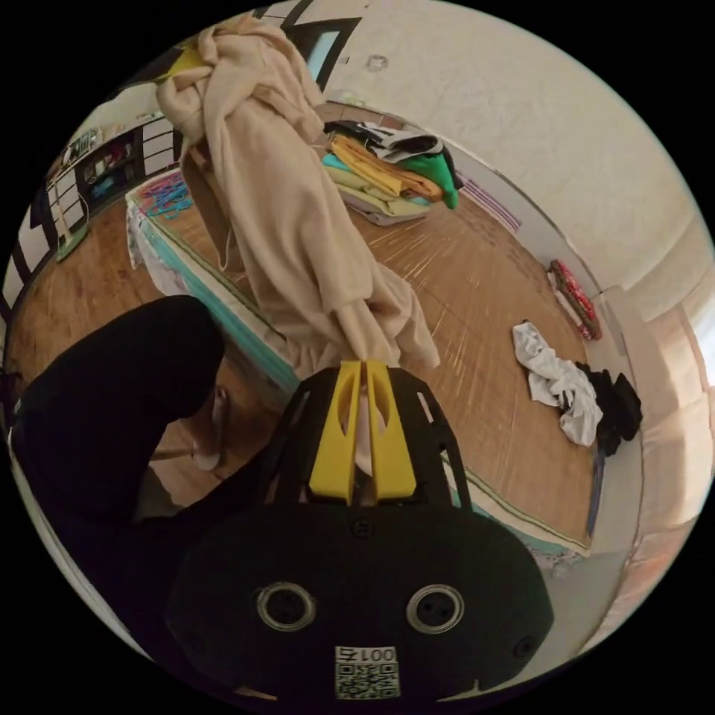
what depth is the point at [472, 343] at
14.3 inches.

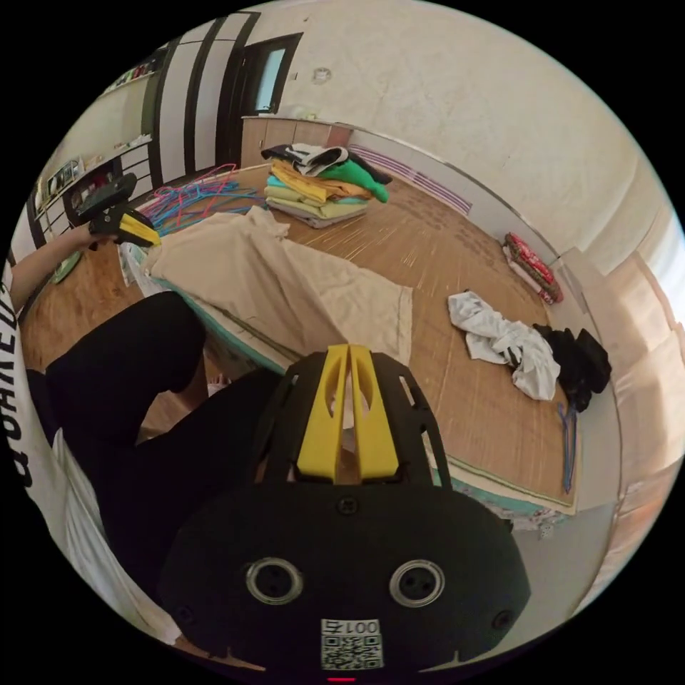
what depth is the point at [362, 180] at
15.9 inches.

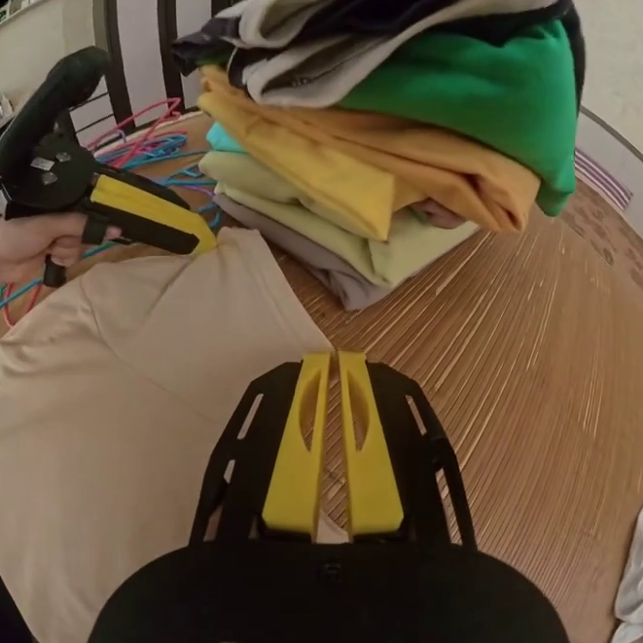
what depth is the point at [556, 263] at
13.4 inches.

